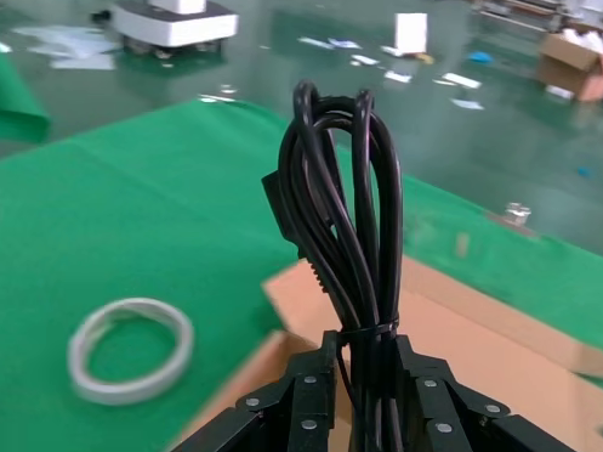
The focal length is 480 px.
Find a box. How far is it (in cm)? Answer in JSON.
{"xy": [575, 68], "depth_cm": 384.0}
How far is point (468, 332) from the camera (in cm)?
47.8
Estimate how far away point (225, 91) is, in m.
2.851
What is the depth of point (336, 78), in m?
3.469
